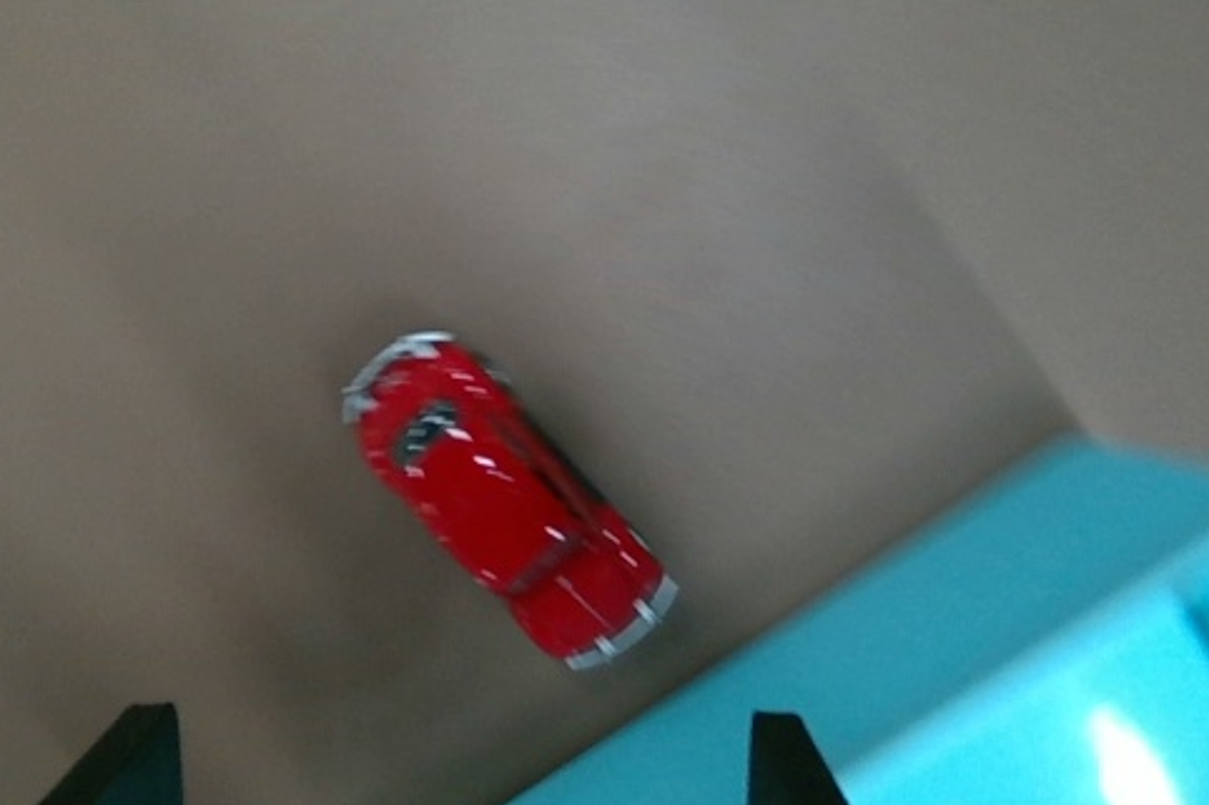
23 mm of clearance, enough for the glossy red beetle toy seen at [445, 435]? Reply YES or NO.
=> NO
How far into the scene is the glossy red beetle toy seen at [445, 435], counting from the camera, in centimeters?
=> The depth is 27.4 cm.
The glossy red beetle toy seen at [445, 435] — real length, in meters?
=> Estimated 0.114 m.
